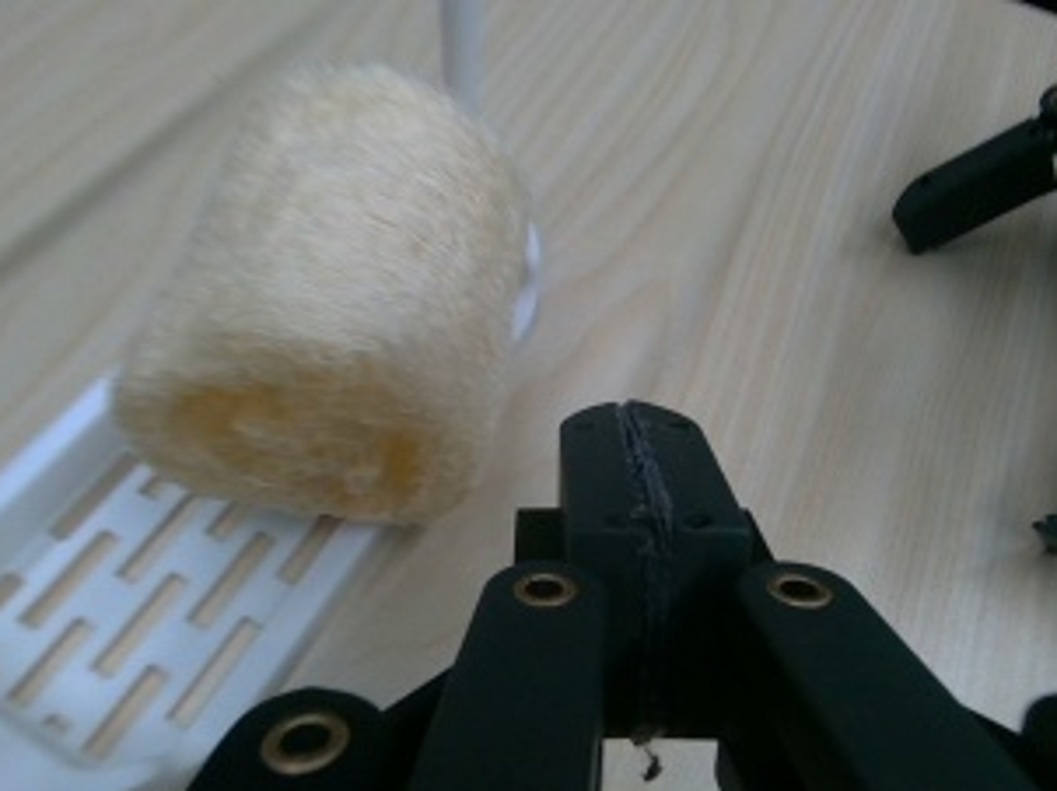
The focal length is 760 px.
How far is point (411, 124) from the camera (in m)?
0.140
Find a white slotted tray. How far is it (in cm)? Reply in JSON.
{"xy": [99, 614], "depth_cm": 14.8}
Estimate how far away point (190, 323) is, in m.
0.117
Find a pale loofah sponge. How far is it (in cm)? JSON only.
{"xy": [313, 383], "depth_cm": 11.9}
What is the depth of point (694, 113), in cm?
25.0
